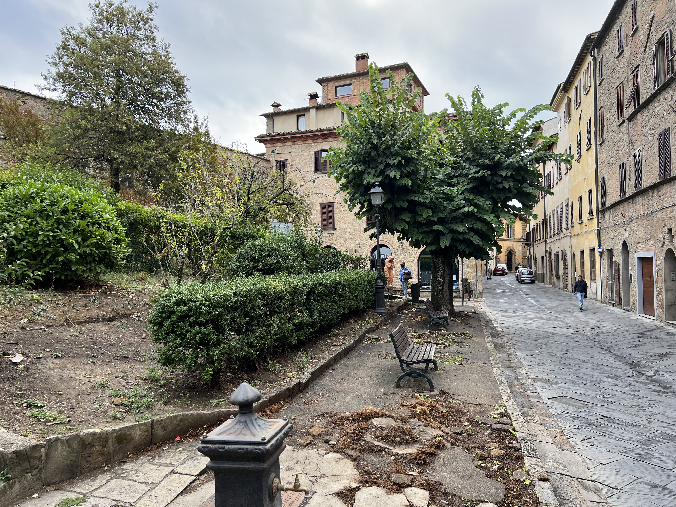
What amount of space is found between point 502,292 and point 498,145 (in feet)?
62.6

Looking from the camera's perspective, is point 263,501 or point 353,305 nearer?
point 263,501

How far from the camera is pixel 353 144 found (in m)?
12.1

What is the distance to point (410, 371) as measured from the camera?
19.4 ft

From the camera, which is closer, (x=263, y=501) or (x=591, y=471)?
(x=263, y=501)

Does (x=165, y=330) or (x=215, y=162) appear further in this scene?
(x=215, y=162)

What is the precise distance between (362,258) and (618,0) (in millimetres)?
15188

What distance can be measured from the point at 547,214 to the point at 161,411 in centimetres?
4107

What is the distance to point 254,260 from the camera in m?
9.50

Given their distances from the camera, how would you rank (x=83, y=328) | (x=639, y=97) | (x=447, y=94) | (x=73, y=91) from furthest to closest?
(x=73, y=91)
(x=639, y=97)
(x=447, y=94)
(x=83, y=328)

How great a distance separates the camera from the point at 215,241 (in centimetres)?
1135

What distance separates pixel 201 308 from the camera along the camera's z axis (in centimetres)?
445

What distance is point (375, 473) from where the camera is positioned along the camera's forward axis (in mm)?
3557

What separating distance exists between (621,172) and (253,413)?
2068 cm

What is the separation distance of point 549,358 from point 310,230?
58.3 feet

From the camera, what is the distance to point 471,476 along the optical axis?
11.7 feet

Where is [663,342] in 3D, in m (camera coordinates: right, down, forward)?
(8.27, 2.27, 10.75)

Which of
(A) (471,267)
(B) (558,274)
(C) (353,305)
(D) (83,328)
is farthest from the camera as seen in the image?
(B) (558,274)

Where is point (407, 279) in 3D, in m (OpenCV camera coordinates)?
(3.31, 1.25, 20.11)

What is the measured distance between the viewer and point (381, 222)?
43.8ft

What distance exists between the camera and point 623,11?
17781mm

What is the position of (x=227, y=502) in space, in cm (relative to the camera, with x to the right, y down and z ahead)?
(-54, 122, 207)

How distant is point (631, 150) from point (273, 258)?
15657 millimetres
